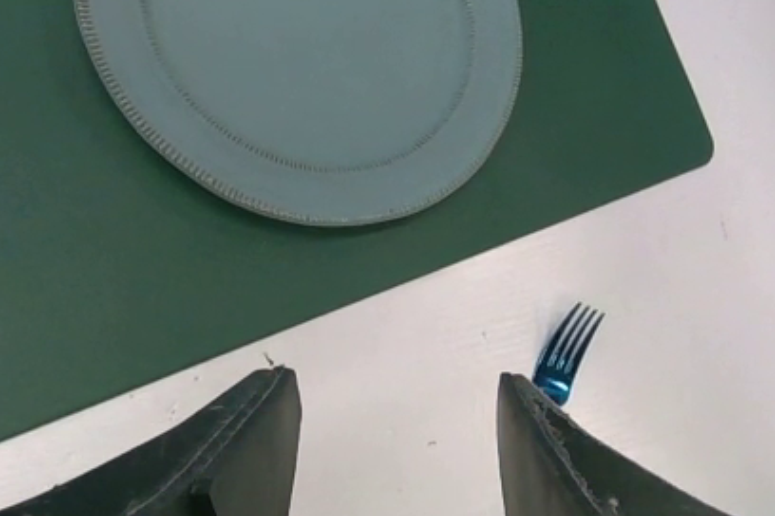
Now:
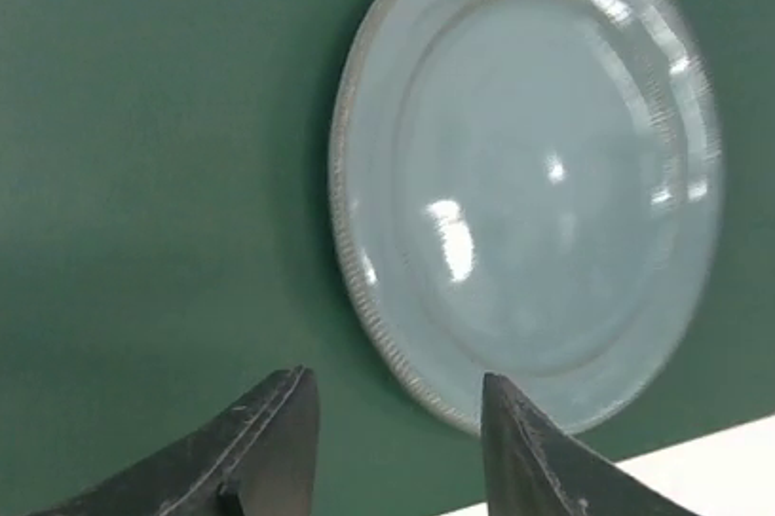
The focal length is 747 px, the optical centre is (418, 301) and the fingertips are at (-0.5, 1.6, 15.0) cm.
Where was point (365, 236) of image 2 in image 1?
[145, 93]
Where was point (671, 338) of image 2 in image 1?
[506, 107]
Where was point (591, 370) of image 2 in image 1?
[420, 155]
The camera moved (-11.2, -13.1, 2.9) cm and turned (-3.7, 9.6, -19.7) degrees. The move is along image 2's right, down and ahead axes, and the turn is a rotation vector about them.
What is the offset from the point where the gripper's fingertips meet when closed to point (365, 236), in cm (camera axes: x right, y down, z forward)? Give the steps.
Same point in image 1: (145, 93)
Lens distortion: small
Corrected for the turn = (145, 93) rotated by (3.7, -9.6, 19.7) degrees = (93, -87)
Disparity in y = -87 - 236 = -323 px
Pixels from centre = -87 - 301 = -388 px
Depth = (focal length * move down - pixels from centre * move ahead) / disparity = (747 * (-13.1) - (-388) * 2.9) / (-323) = (-9785.7 - (-1125.2)) / (-323) = -8660.5 / (-323) = 26.8 cm
Right of the camera = (x - centre x) * depth / focal length = (365 - 418) * 26.8 / 747 = -1.9 cm
Down from the camera = (y - centre y) * depth / focal length = (236 - 301) * 26.8 / 747 = -2.3 cm
Offset = (right, down, depth) - fingertips = (-1.9, -2.3, 26.8) - (-0.5, 1.6, 15.0) = (-1.4, -3.9, 11.8) cm
Would closing now pinch that exact spot? no
